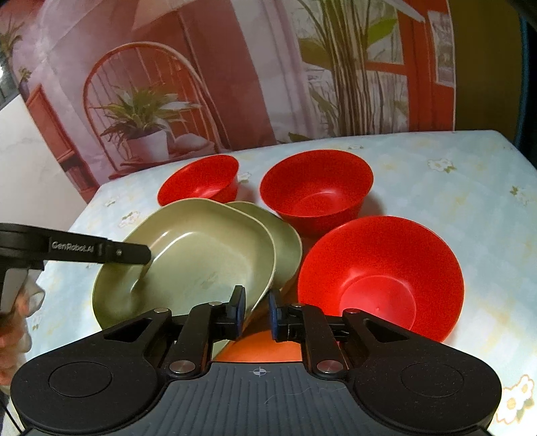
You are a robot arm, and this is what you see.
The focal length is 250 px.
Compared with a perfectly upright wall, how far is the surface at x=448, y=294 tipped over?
27°.
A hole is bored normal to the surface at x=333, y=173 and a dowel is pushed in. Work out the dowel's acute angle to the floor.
28°.
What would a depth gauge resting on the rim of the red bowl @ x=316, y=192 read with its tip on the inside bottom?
4.5 cm.
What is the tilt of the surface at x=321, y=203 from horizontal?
6°.
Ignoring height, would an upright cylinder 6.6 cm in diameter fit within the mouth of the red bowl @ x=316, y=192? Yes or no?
Yes.
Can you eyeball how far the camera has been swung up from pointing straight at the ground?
50°.
